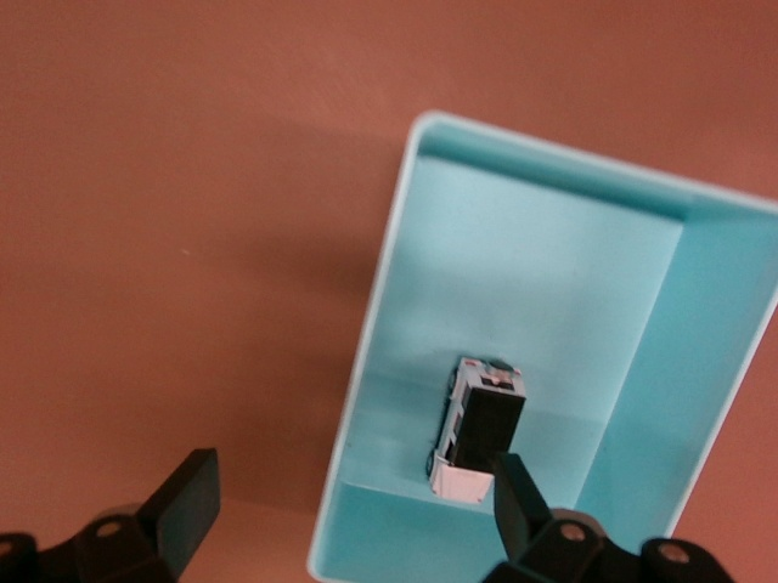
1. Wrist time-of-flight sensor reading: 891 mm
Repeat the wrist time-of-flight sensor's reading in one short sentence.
The wrist time-of-flight sensor reads 891 mm.
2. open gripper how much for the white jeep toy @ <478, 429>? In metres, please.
0.054
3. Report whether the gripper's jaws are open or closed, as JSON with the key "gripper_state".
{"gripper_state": "open"}
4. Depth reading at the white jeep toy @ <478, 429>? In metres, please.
0.353
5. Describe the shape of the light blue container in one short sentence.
It is a rectangular box with rounded corners.
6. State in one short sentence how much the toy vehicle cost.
I can't tell from the photo how much the toy vehicle cost.
